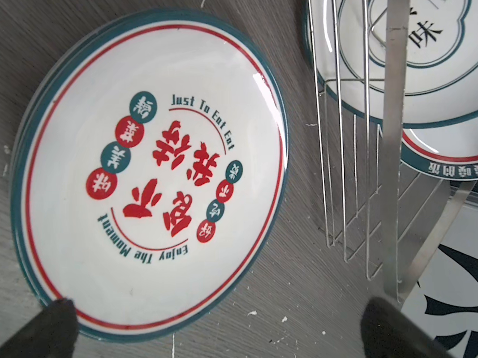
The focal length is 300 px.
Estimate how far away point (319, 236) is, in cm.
41.0
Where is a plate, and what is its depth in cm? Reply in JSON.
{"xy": [152, 149], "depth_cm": 19.5}
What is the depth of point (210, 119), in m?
0.221
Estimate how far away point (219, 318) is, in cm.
31.2
